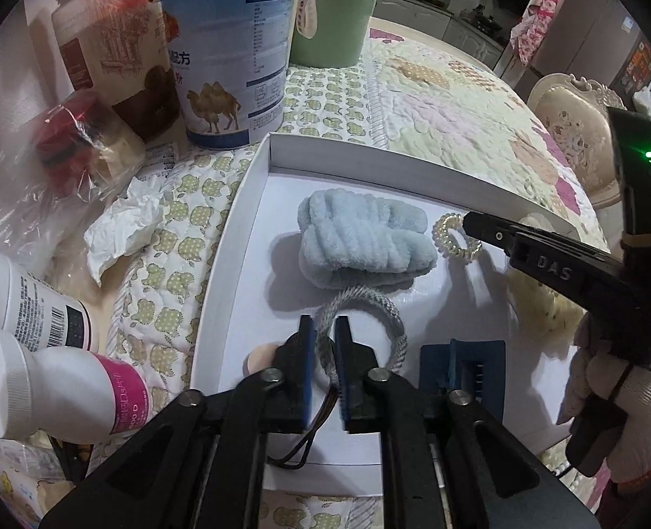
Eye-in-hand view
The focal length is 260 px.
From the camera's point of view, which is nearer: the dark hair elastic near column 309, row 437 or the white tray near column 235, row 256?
The dark hair elastic is closer.
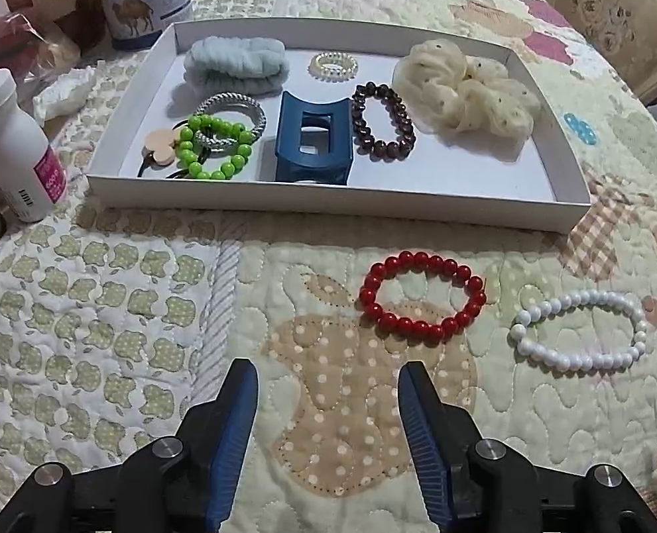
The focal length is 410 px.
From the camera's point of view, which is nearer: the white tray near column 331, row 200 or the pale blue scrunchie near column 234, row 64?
The white tray is closer.
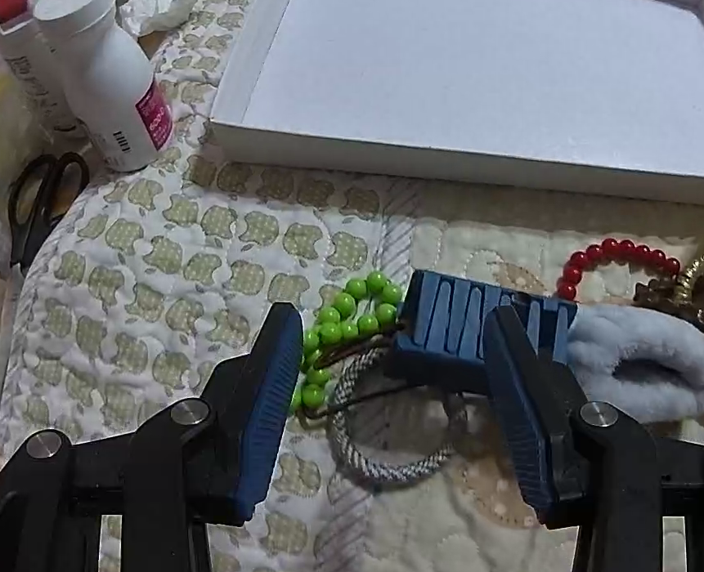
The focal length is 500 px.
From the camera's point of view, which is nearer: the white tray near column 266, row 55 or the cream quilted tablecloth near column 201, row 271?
The cream quilted tablecloth is closer.
